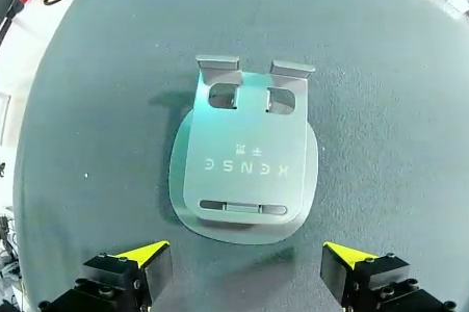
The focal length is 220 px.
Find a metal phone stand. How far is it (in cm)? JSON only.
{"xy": [243, 169], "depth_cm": 10.4}
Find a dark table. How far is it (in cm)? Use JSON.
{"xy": [412, 131], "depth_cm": 12.9}
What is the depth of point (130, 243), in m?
0.12
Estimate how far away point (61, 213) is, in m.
0.12
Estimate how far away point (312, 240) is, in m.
0.12
